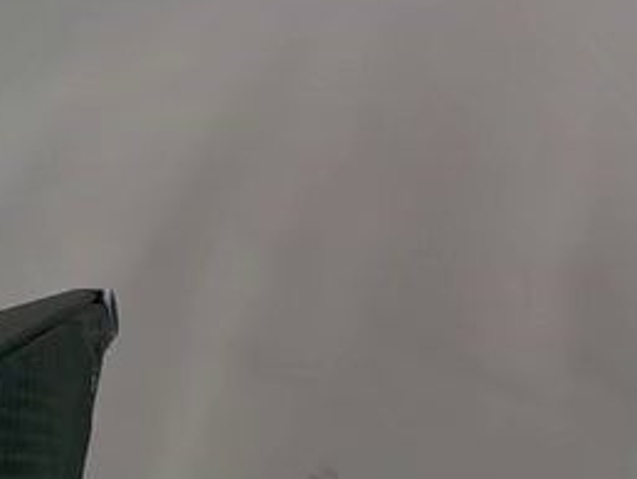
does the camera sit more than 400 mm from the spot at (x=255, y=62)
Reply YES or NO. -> NO.
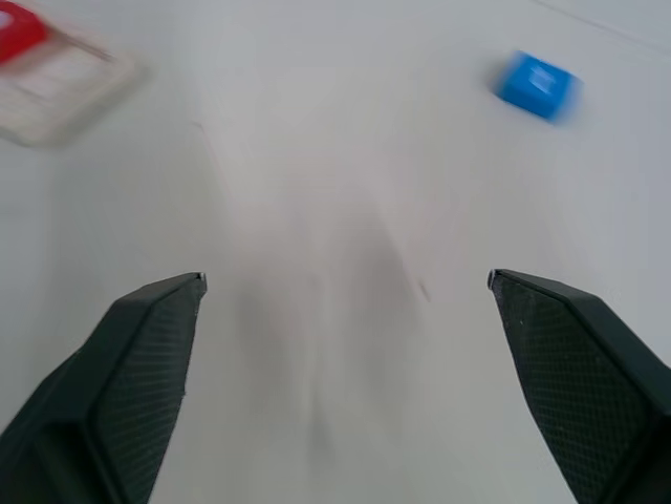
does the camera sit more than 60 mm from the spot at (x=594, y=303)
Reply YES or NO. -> YES.
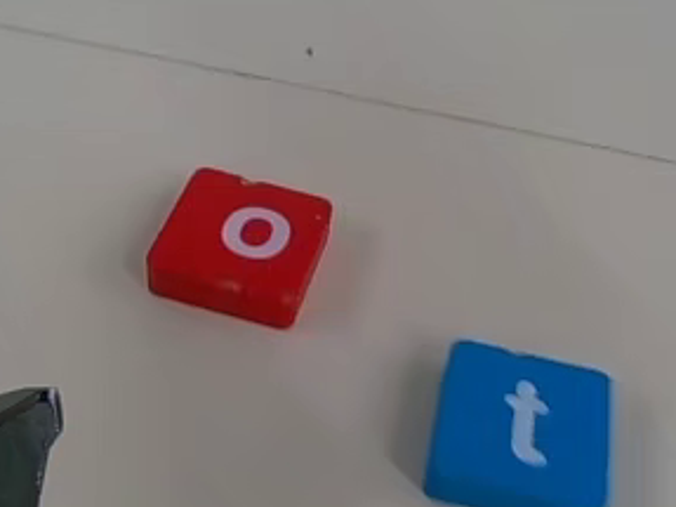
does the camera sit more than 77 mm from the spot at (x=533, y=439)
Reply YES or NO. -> YES.
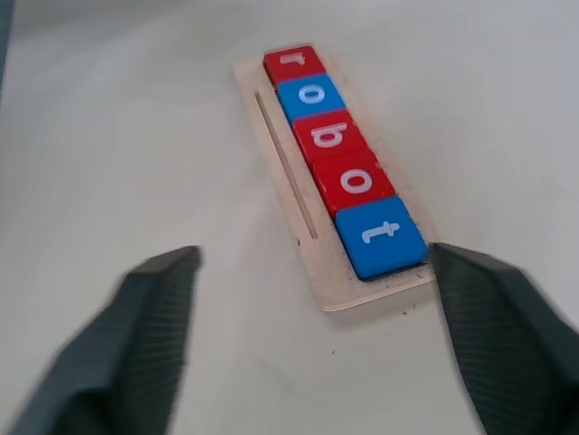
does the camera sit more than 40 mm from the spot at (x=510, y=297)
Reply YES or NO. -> YES.
